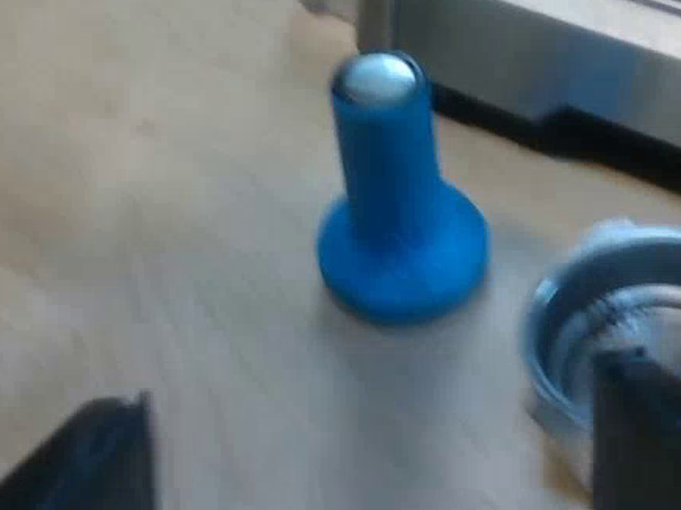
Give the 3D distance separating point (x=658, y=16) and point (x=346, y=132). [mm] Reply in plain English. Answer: The distance from point (x=658, y=16) to point (x=346, y=132) is 96 millimeters.
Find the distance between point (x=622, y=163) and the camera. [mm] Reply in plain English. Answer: Point (x=622, y=163) lies at roughly 301 millimeters from the camera.
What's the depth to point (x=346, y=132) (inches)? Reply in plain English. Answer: Relative to the camera, point (x=346, y=132) sits at a depth of 9 inches.
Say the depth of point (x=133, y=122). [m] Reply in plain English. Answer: Point (x=133, y=122) has a depth from the camera of 0.35 meters.
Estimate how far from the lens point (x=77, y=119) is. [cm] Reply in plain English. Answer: Measured from the camera, point (x=77, y=119) is 36 centimeters away.
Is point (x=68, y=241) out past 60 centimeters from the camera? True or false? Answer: False
